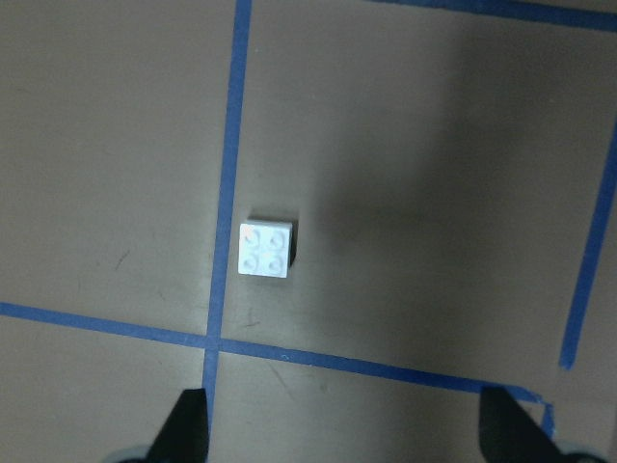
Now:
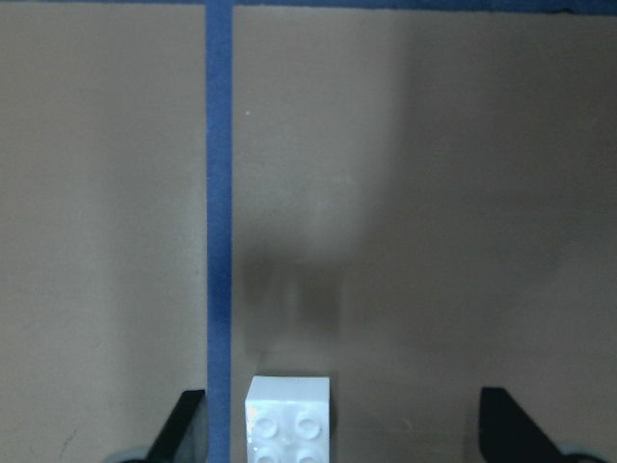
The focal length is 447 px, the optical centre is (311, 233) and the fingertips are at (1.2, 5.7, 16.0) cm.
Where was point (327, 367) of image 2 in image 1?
[291, 217]
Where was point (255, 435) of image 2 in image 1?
[244, 246]
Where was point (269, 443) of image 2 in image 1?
[252, 252]
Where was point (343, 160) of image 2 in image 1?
[313, 84]
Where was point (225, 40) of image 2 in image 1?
[248, 6]
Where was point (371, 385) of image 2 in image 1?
[318, 231]
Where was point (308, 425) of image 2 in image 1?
[276, 242]
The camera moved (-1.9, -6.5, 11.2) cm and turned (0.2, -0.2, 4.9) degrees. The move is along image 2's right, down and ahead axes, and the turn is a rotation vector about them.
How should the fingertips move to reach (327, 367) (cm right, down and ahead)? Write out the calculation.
In image 1: (291, 217)
Lens distortion: small
Without the rotation = (291, 217) rotated by (-0.2, 0.2, -4.9) degrees = (291, 220)
Parallax in y = 220 - 367 = -147 px
Pixels from centre = 220 - 233 = -13 px
Depth = (focal length * move down - pixels from centre * move ahead) / parallax = (447 * (-6.5) - (-13) * 11.2) / (-147) = (-2905.5 - (-145.6)) / (-147) = -2759.9 / (-147) = 18.8 cm
Right of the camera = (x - centre x) * depth / focal length = (327 - 311) * 18.8 / 447 = 0.7 cm
Down from the camera = (y - centre y) * depth / focal length = (367 - 233) * 18.8 / 447 = 5.6 cm
Offset = (right, down, depth) - fingertips = (0.7, 5.6, 18.8) - (1.2, 5.7, 16.0) = (-0.5, -0.1, 2.8) cm
Between the fingers? no
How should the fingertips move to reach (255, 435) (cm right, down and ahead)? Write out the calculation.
In image 1: (244, 246)
Lens distortion: small
Without the rotation = (244, 246) rotated by (-0.2, 0.2, -4.9) degrees = (247, 253)
Parallax in y = 253 - 435 = -182 px
Pixels from centre = 253 - 233 = 20 px
Depth = (focal length * move down - pixels from centre * move ahead) / parallax = (447 * (-6.5) - 20 * 11.2) / (-182) = (-2905.5 - 224) / (-182) = -3129.5 / (-182) = 17.2 cm
Right of the camera = (x - centre x) * depth / focal length = (255 - 311) * 17.2 / 447 = -2.2 cm
Down from the camera = (y - centre y) * depth / focal length = (435 - 233) * 17.2 / 447 = 7.8 cm
Offset = (right, down, depth) - fingertips = (-2.2, 7.8, 17.2) - (1.2, 5.7, 16.0) = (-3.4, 2.1, 1.2) cm
Between the fingers? no
